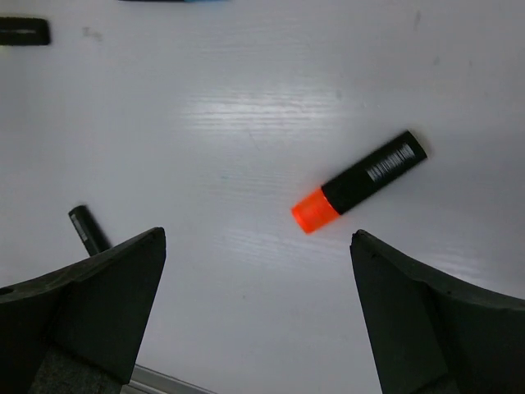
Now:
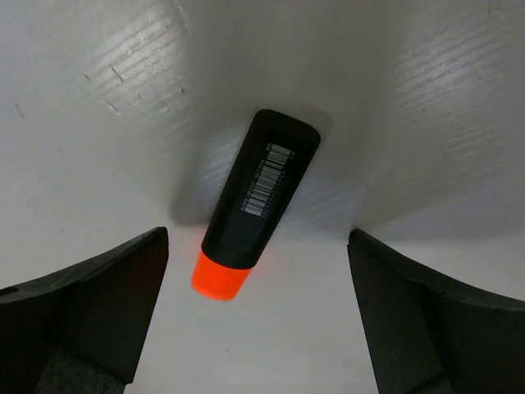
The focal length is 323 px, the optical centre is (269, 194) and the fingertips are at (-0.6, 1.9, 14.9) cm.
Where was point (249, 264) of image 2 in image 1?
[342, 210]
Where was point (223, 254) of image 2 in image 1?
[331, 193]
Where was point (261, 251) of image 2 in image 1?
[352, 205]
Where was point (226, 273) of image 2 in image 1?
[323, 207]
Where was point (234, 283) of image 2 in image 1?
[320, 220]
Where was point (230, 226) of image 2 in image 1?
[352, 177]
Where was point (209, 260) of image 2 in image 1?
[321, 191]
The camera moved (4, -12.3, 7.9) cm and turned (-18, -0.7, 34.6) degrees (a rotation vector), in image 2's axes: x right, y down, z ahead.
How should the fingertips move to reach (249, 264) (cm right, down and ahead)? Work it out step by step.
Match in image 1: (342, 210)
Lens distortion: small
Without the rotation = (342, 210) rotated by (18, 0.7, -34.6) degrees = (315, 63)
Disparity in y = 63 - 264 = -201 px
Pixels from centre = 63 - 194 = -131 px
Depth = (focal length * move down - pixels from centre * move ahead) / disparity = (323 * (-12.3) - (-131) * 7.9) / (-201) = (-3972.9 - (-1034.9)) / (-201) = -2938 / (-201) = 14.6 cm
Right of the camera = (x - centre x) * depth / focal length = (249 - 269) * 14.6 / 323 = -0.9 cm
Down from the camera = (y - centre y) * depth / focal length = (264 - 194) * 14.6 / 323 = 3.2 cm
From the fingertips = (right, down, depth) - fingertips = (-0.9, 3.2, 14.6) - (-0.6, 1.9, 14.9) = (-0.3, 1.3, -0.3) cm
Between the fingers? yes
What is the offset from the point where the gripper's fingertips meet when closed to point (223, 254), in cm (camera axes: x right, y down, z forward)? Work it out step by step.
Match in image 1: (331, 193)
Lens distortion: small
Without the rotation = (331, 193) rotated by (18, 0.7, -34.6) degrees = (296, 54)
Disparity in y = 54 - 254 = -200 px
Pixels from centre = 54 - 194 = -140 px
Depth = (focal length * move down - pixels from centre * move ahead) / disparity = (323 * (-12.3) - (-140) * 7.9) / (-200) = (-3972.9 - (-1106)) / (-200) = -2866.9 / (-200) = 14.3 cm
Right of the camera = (x - centre x) * depth / focal length = (223 - 269) * 14.3 / 323 = -2.0 cm
Down from the camera = (y - centre y) * depth / focal length = (254 - 194) * 14.3 / 323 = 2.7 cm
From the fingertips = (right, down, depth) - fingertips = (-2.0, 2.7, 14.3) - (-0.6, 1.9, 14.9) = (-1.4, 0.8, -0.6) cm
Between the fingers? yes
